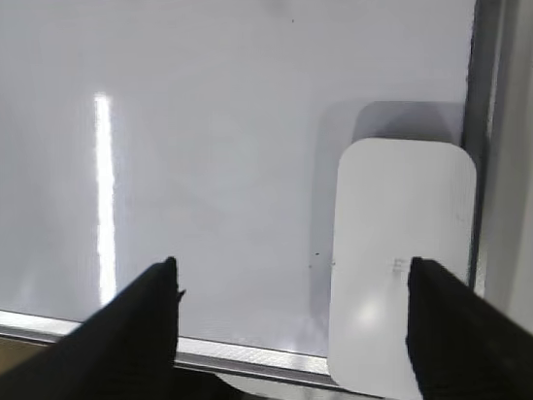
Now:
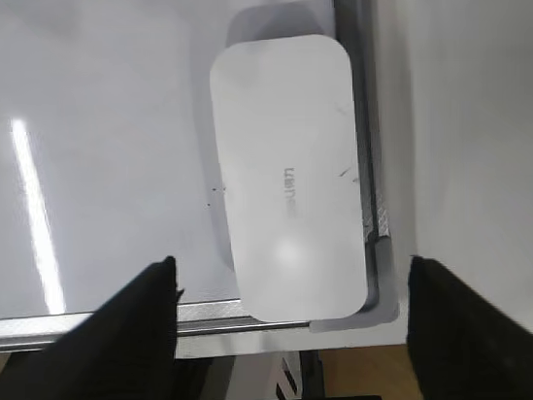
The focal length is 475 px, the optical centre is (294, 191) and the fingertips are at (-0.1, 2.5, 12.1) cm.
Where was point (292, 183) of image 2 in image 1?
[399, 273]
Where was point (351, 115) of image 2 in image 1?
[469, 224]
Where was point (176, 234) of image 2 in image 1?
[274, 286]
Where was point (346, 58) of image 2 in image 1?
[471, 172]
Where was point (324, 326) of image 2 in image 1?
out of view
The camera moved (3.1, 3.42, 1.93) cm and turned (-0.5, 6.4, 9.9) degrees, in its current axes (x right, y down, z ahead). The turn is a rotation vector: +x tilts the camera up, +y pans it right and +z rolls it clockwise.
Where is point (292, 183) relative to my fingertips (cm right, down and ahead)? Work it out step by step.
In image 1: (399, 273)
Lens distortion: small
With the camera's turn undone = (399, 273) rotated by (0.5, -6.4, -9.9) degrees = (356, 253)
Disparity in y = 253 - 183 = 70 px
Pixels from centre = 253 - 191 = 62 px
Depth = (focal length * move down - pixels from centre * move ahead) / disparity = (475 * 3.42 - 62 * 1.93) / 70 = (1624.5 - 119.66) / 70 = 1504.84 / 70 = 21.5 cm
Right of the camera = (x - centre x) * depth / focal length = (292 - 294) * 21.5 / 475 = -0.1 cm
Down from the camera = (y - centre y) * depth / focal length = (183 - 191) * 21.5 / 475 = -0.4 cm
Offset = (right, down, depth) - fingertips = (-0.1, -0.4, 21.5) - (-0.1, 2.5, 12.1) = (0.0, -2.9, 9.4) cm
Between the fingers? no
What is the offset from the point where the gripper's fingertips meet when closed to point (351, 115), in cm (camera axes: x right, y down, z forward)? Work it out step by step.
In image 1: (469, 224)
Lens distortion: small
With the camera's turn undone = (469, 224) rotated by (0.5, -6.4, -9.9) degrees = (414, 194)
Disparity in y = 194 - 115 = 79 px
Pixels from centre = 194 - 191 = 3 px
Depth = (focal length * move down - pixels from centre * move ahead) / disparity = (475 * 3.42 - 3 * 1.93) / 79 = (1624.5 - 5.79) / 79 = 1618.71 / 79 = 20.5 cm
Right of the camera = (x - centre x) * depth / focal length = (351 - 294) * 20.5 / 475 = 2.5 cm
Down from the camera = (y - centre y) * depth / focal length = (115 - 191) * 20.5 / 475 = -3.3 cm
Offset = (right, down, depth) - fingertips = (2.5, -3.3, 20.5) - (-0.1, 2.5, 12.1) = (2.6, -5.8, 8.4) cm
Between the fingers? no
